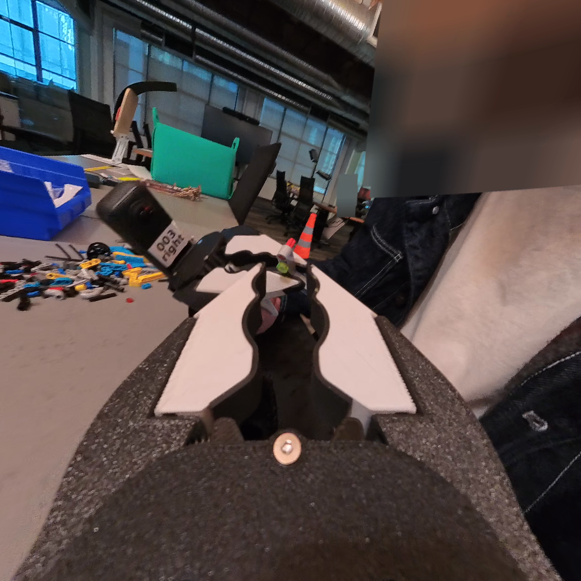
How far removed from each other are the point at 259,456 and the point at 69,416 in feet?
0.734

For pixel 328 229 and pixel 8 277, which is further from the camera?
pixel 328 229

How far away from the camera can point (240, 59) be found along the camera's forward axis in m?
4.604

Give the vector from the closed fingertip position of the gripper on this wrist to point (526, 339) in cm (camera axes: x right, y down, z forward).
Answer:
(19.3, 5.5, 4.7)

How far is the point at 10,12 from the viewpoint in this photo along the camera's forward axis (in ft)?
13.627

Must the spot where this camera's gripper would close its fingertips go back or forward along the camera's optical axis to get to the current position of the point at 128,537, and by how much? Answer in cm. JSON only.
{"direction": "back", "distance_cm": 11.3}

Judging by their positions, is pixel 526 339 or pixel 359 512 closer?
pixel 359 512

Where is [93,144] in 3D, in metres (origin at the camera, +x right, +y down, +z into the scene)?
(-2.191, -1.622, 2.714)

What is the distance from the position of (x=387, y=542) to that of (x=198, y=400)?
0.161 ft

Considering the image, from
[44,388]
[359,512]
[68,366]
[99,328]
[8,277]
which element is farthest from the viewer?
[8,277]

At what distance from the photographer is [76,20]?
443.1 cm

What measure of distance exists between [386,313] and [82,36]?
789.4cm

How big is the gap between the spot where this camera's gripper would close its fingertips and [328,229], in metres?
4.375

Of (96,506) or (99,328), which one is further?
(99,328)

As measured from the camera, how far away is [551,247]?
0.641ft

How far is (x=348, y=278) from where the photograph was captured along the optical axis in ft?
1.279

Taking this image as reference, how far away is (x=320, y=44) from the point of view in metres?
3.988

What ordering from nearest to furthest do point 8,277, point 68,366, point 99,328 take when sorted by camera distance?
1. point 68,366
2. point 99,328
3. point 8,277

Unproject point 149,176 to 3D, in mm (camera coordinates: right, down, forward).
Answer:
(-722, -587, 1253)

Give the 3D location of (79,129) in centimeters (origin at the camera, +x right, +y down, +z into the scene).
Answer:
(-222.4, -169.9, 256.5)

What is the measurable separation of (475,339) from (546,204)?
12.6 centimetres

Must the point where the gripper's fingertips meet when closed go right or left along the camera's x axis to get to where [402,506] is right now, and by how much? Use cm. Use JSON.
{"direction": "right", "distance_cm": 2.0}

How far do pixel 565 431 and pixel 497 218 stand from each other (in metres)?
0.175

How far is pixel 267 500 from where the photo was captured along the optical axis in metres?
0.044

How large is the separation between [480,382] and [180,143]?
56.65 inches

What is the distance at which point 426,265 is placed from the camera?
0.278 meters

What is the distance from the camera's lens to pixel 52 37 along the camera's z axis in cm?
455.1
